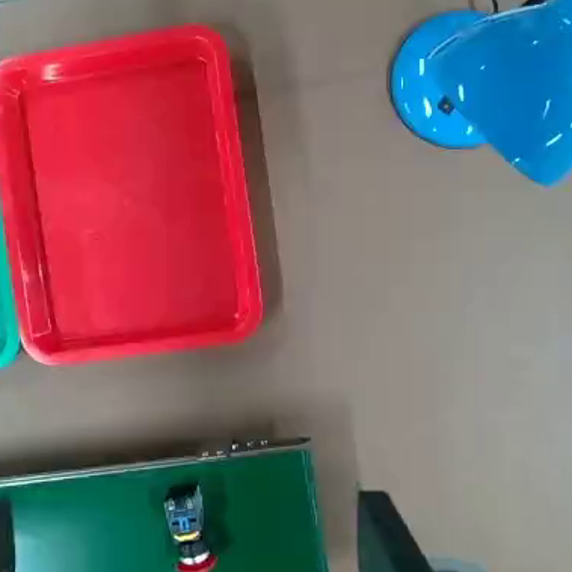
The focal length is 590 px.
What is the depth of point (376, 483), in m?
0.630
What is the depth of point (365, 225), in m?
0.621
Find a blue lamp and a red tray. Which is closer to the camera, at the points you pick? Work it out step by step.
Blue lamp: at (519, 80), depth ≈ 31.3 cm
Red tray: at (118, 141), depth ≈ 63.9 cm
Comparison: 31.3 < 63.9
Answer: blue lamp
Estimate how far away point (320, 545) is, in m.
0.571
